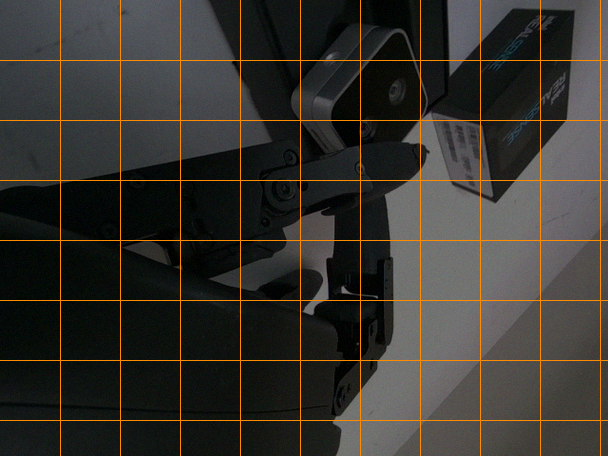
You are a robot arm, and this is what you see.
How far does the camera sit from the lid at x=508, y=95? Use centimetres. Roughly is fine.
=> 22
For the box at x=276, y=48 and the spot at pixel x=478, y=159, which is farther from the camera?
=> spot at pixel x=478, y=159
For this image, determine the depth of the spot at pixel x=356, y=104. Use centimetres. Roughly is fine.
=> 13
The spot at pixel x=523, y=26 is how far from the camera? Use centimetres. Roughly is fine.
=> 23
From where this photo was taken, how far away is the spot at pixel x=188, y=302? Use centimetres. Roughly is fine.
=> 6
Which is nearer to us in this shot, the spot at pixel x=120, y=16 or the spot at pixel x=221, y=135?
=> spot at pixel x=120, y=16
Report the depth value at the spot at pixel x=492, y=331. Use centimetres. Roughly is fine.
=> 56
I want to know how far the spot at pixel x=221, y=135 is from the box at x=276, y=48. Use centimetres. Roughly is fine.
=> 6
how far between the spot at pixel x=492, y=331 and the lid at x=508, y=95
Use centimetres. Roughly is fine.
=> 44
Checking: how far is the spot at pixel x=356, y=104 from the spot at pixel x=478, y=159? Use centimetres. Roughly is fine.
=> 15
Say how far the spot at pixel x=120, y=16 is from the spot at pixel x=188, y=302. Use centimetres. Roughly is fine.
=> 12
